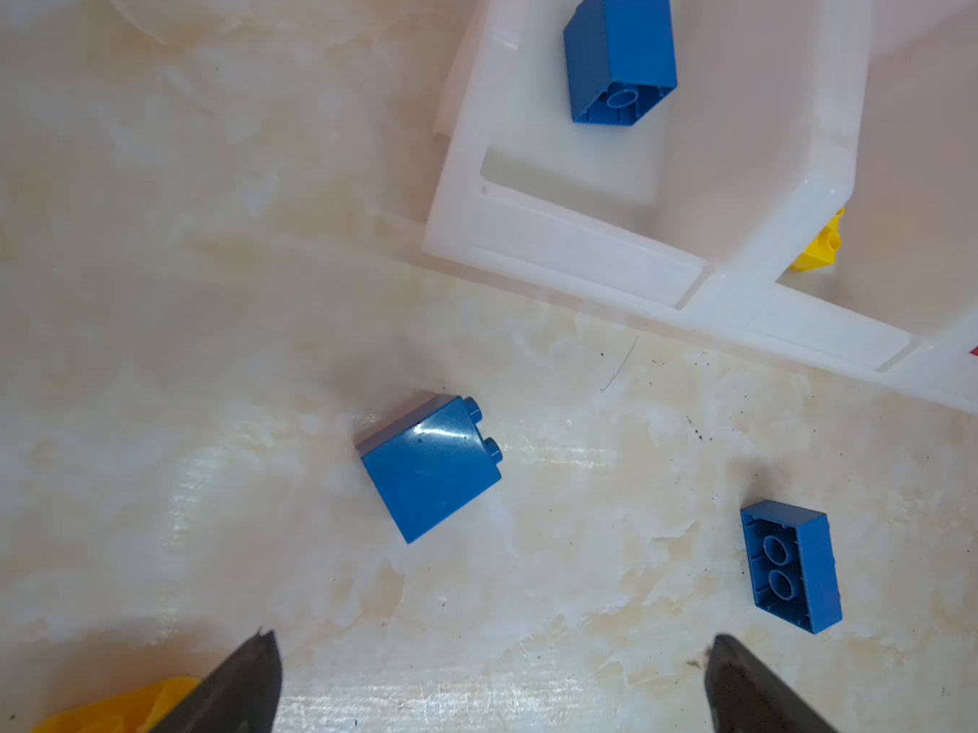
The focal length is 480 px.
Input: If this photo were placed immediately to the right of another photo, would the blue lego at (783, 530) be closer to the join than to this photo's outer edge?
Output: no
Input: If the blue brick at (619, 32) were shoved straight toward the blue lego at (783, 530), which way would it slide in the camera's view, left or right?
Output: right
Input: If someone crossed the blue brick at (619, 32) over to the gripper's opposite side, would it move left or right as seen by the camera?
Output: left
